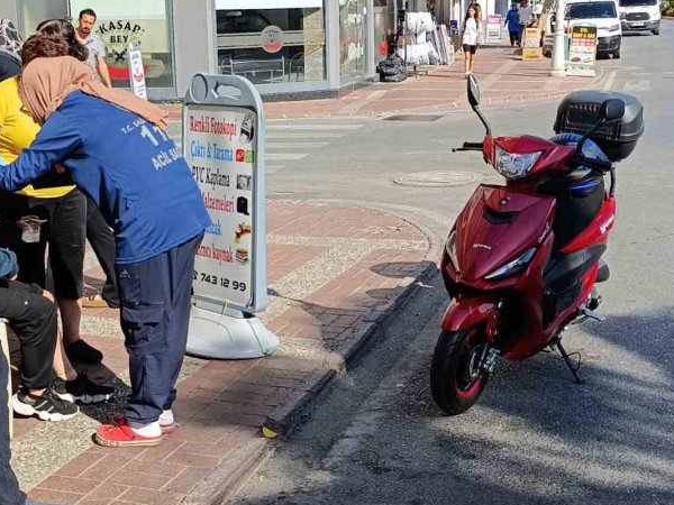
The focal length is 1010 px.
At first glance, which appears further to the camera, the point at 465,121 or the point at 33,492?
the point at 465,121

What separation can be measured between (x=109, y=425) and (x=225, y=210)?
160cm

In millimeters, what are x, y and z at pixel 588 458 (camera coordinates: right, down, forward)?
(1111, 914, 4555)

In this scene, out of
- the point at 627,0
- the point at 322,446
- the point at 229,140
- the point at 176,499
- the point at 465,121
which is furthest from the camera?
the point at 627,0

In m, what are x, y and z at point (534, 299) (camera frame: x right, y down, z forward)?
(0.99, 0.23, 5.14)

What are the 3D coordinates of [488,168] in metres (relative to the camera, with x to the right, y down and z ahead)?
(1.82, -1.01, 12.33)

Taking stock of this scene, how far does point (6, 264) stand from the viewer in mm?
4438

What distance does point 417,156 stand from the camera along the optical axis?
13.6 m

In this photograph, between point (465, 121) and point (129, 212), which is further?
point (465, 121)

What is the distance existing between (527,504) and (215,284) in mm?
2463

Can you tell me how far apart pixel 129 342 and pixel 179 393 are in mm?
806

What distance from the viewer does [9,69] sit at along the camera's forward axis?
682 centimetres

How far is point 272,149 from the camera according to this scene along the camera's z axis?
14.9 m

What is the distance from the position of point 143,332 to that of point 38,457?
2.37 feet

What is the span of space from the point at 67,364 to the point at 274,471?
4.65ft

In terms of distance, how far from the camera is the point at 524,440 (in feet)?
15.6

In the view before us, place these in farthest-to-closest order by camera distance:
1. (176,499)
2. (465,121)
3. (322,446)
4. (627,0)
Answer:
(627,0) → (465,121) → (322,446) → (176,499)

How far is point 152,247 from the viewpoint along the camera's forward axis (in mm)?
4329

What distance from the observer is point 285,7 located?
20.7 meters

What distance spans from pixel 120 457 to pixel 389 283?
3.26m

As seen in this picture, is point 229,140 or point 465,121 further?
point 465,121

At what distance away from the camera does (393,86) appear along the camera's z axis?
23.8 meters

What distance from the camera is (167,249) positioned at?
4367 millimetres
